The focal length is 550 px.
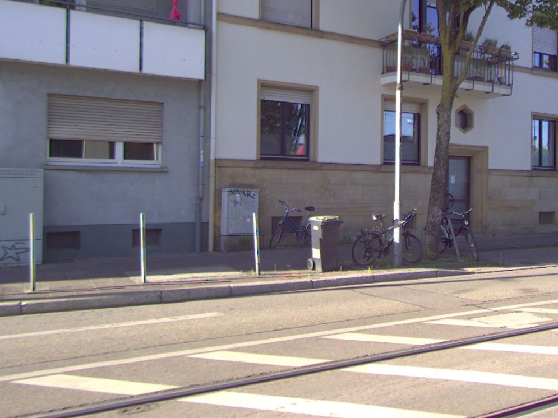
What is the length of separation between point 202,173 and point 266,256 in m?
2.53

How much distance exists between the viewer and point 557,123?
56.5 feet

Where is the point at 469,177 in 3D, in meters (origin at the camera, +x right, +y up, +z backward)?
(5.65, 0.90, -15.90)

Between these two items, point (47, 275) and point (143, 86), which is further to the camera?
point (143, 86)

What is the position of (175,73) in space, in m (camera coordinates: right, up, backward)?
(-2.16, 2.73, -11.65)

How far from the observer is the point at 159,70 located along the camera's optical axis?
1147 centimetres

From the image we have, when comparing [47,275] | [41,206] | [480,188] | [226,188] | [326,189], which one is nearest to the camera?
[47,275]

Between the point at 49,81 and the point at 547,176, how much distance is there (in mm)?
14414

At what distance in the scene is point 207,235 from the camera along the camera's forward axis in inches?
476

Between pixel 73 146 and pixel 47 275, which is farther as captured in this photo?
pixel 73 146

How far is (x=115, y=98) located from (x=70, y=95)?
32.7 inches

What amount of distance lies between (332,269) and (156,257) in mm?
3343

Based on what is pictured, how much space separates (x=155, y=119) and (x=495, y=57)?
9.76 metres

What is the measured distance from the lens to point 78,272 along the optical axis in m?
8.96

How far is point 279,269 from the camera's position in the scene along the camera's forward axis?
30.8ft

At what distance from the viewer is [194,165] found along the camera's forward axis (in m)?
12.0

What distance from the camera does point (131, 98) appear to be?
11.4 meters

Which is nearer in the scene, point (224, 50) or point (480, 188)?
point (224, 50)

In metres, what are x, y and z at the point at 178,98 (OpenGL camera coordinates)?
(-2.10, 2.25, -11.72)

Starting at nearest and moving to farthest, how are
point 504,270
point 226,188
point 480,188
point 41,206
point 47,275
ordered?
point 47,275 < point 504,270 < point 41,206 < point 226,188 < point 480,188

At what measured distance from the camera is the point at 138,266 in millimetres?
8702

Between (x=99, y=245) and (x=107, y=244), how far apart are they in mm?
148

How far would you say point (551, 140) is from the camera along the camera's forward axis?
17.3 meters
